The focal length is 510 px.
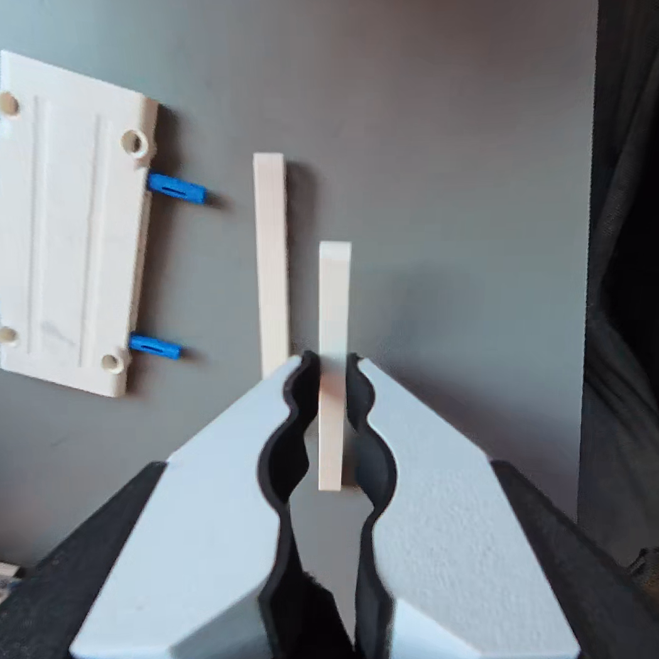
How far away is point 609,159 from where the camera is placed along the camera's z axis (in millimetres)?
260

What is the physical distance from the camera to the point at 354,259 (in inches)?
6.34

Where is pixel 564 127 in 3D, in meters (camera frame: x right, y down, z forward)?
(0.065, -0.053, 0.152)

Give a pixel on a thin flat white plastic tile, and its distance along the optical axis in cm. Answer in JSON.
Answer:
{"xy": [63, 242], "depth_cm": 15.4}

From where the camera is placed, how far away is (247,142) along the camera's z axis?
0.15 m

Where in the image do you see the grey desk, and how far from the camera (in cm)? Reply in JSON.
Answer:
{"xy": [448, 76], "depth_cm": 15.0}

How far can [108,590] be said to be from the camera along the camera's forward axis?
0.217ft

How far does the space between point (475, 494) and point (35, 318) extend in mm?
142

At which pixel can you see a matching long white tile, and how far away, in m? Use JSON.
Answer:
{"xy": [270, 265], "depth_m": 0.158}

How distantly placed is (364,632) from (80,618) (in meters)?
0.04

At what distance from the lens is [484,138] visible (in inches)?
6.02

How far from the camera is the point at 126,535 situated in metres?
0.08

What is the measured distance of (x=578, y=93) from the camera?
150 millimetres

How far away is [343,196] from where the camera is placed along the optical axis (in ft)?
0.52

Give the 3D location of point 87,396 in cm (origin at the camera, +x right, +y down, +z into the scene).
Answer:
(-8.4, 2.5, 17.4)
